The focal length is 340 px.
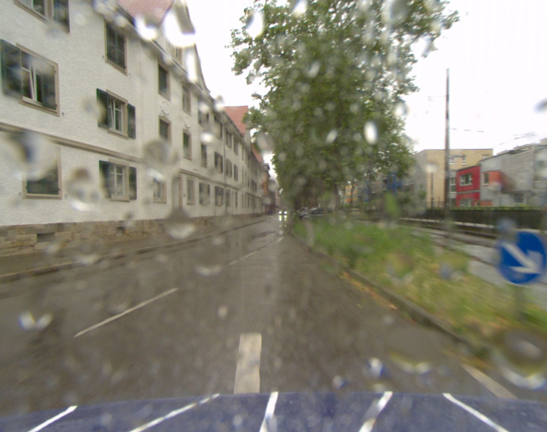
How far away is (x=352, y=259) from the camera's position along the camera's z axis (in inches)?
285

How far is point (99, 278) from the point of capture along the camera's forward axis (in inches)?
540

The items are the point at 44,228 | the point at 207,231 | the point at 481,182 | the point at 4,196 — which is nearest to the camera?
the point at 4,196

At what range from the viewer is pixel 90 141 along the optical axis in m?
13.5

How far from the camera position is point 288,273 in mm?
8584

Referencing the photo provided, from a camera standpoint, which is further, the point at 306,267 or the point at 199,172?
the point at 199,172

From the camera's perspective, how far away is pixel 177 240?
16.0m

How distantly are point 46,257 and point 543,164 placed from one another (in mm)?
46174

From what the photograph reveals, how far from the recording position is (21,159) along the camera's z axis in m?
10.6

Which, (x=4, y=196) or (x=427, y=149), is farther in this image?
(x=427, y=149)

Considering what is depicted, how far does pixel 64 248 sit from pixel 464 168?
5213 cm

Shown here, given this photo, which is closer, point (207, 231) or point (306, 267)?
point (306, 267)

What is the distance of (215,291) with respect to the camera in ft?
22.6

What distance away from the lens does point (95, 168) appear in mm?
13634

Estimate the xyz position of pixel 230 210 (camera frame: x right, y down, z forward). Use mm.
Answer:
(-4335, -571, 33896)

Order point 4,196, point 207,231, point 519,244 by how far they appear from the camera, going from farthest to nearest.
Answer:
point 207,231 > point 4,196 > point 519,244

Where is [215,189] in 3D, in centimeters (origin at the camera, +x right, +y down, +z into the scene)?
(-489, -218, 2848)

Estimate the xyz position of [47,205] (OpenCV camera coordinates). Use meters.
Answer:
(-7.64, -0.33, 11.46)

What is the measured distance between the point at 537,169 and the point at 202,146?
3245 centimetres

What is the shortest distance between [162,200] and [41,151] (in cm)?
799

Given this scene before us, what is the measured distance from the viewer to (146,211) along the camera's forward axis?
55.8 ft

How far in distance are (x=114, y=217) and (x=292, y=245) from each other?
8.42m

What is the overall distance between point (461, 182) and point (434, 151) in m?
16.1
